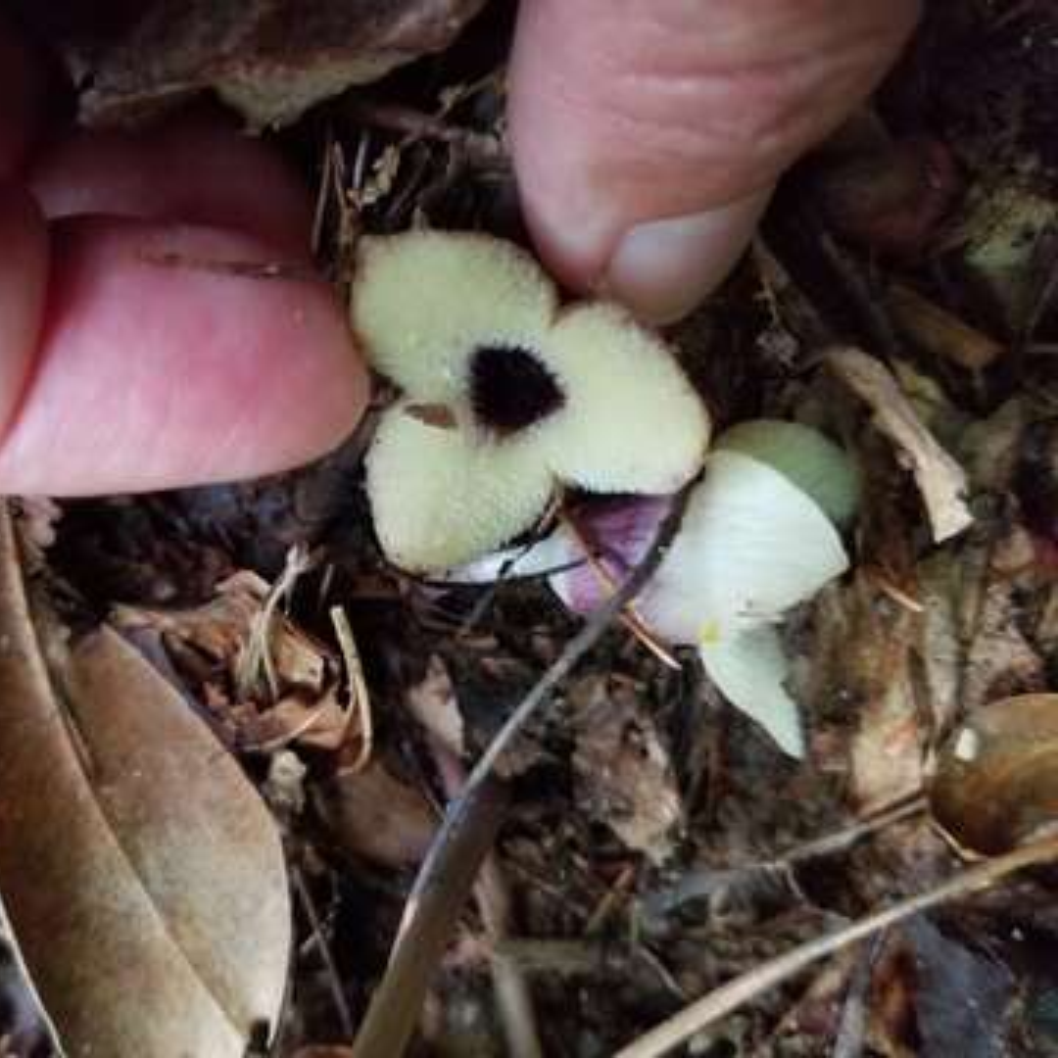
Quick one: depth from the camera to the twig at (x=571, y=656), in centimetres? approximately 20.2 centimetres
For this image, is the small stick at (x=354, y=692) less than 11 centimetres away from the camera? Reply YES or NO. NO
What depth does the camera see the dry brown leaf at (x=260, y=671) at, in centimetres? approximately 22.0 centimetres
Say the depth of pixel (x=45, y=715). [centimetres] approximately 22.0 centimetres
